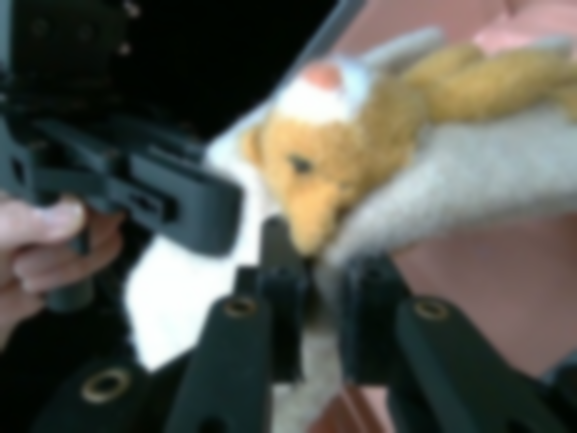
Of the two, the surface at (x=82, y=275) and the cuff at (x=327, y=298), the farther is the surface at (x=82, y=275).
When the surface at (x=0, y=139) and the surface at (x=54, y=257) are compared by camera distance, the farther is the surface at (x=54, y=257).
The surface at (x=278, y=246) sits 0.087 m from the camera.
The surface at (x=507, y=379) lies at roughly 0.052 m from the camera.
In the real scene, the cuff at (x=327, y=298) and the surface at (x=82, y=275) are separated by 0.155 m, point to point.
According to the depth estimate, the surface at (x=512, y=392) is 0.050 m from the camera.
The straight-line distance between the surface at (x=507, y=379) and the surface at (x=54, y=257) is 0.184 m.
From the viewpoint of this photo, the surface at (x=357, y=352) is 0.078 m away.
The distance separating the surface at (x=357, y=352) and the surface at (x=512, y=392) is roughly 0.032 m.
